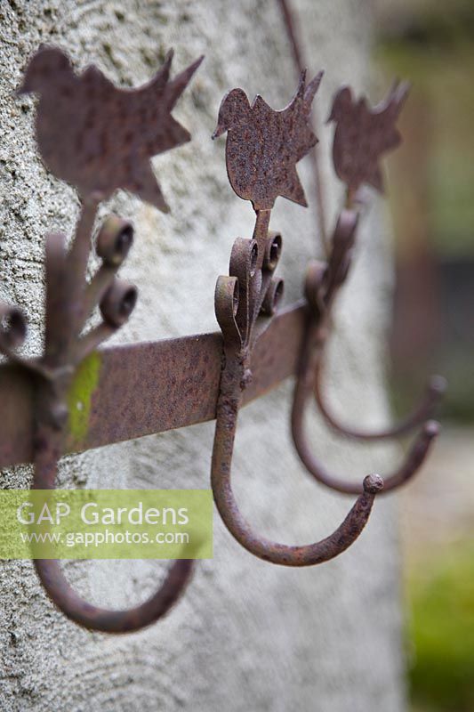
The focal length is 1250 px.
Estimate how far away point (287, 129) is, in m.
0.504
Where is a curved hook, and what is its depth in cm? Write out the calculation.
Position in the image: (235, 377)
Endpoints: (235, 244), (291, 564)
Size in the image = √((291 − 235)² + (564 − 244)²) = 325 px
True size ≈ 13.0 cm
Depth = focal length × true size ÷ size in the image = 1250 × 13.0 ÷ 325 = 50.0 cm
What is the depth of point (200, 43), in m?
0.659
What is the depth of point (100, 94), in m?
0.419
